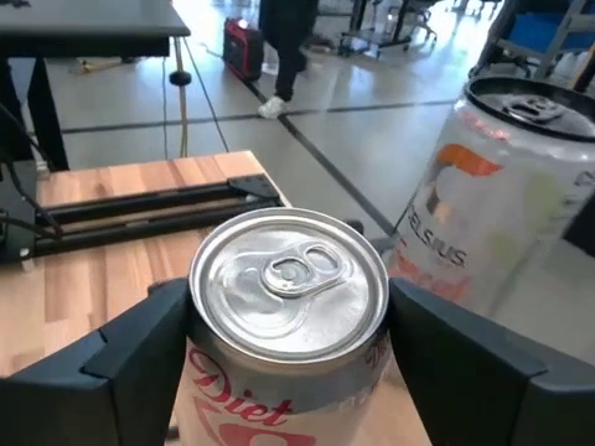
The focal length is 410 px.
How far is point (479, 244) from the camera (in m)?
0.16
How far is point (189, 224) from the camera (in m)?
0.54
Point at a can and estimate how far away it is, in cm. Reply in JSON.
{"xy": [289, 354], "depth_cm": 9.2}
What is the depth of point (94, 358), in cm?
6.4
